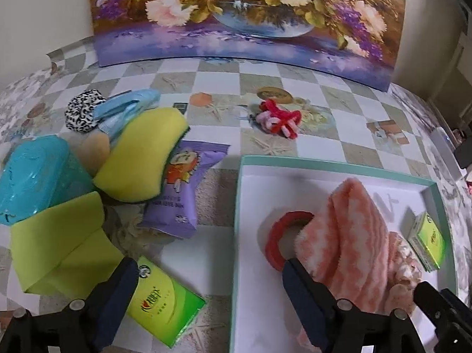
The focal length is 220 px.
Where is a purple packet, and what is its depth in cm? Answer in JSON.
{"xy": [182, 190], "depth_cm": 17.3}
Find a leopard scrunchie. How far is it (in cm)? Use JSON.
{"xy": [82, 110], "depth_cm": 22.5}
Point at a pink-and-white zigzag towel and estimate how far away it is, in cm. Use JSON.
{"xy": [352, 229], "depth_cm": 13.2}
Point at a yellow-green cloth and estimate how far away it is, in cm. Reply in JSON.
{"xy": [61, 240], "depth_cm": 12.7}
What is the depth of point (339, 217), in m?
0.153
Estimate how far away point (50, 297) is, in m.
0.167
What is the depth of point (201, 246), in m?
0.189
